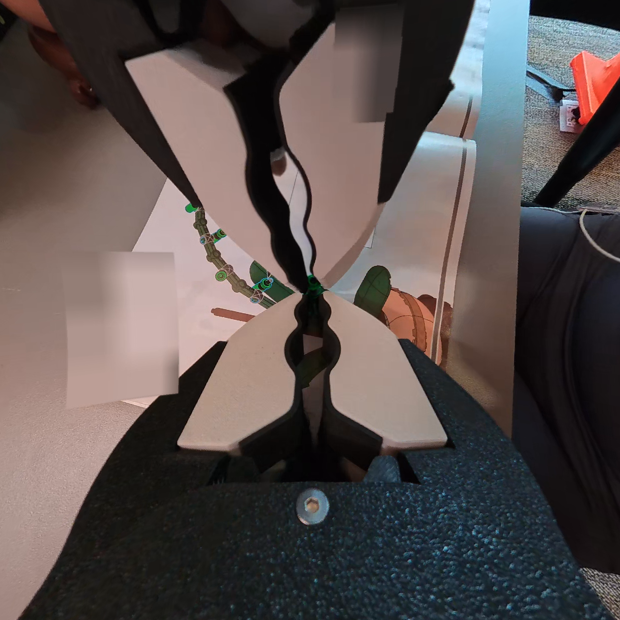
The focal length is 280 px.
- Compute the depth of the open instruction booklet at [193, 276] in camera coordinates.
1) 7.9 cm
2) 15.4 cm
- 2) 15.4 cm
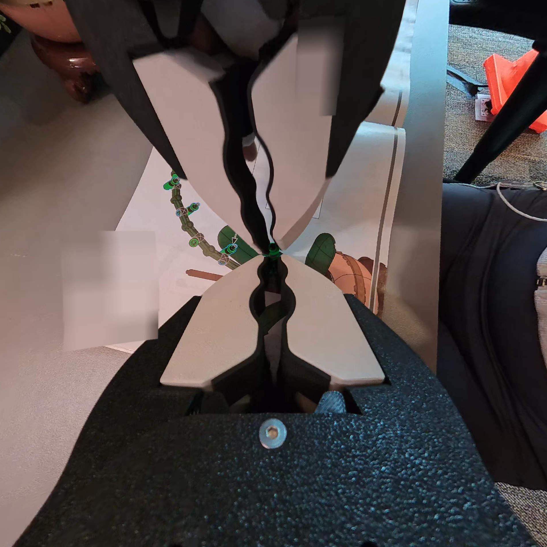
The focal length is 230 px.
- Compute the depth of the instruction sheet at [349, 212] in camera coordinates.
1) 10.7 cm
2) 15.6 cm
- 2) 15.6 cm
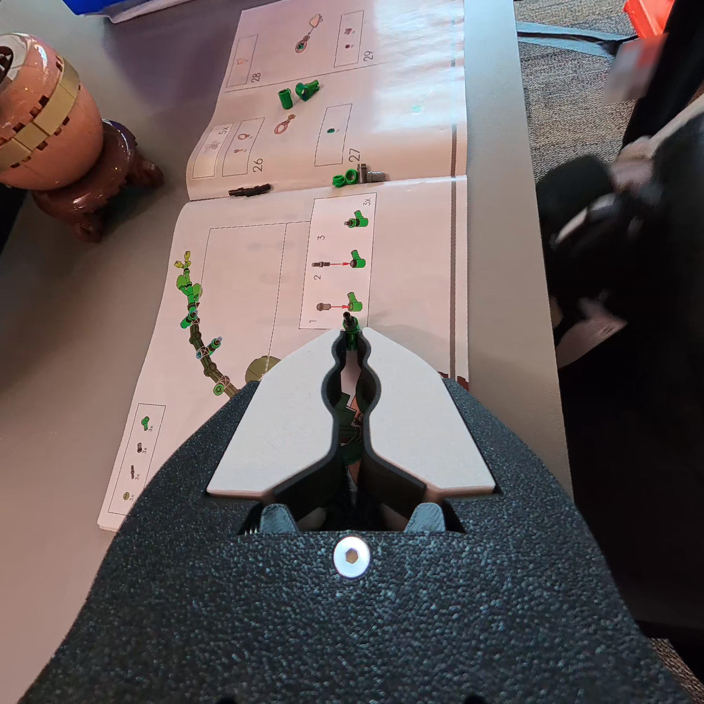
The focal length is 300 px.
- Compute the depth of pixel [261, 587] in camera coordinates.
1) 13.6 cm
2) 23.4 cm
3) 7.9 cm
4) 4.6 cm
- 4) 4.6 cm
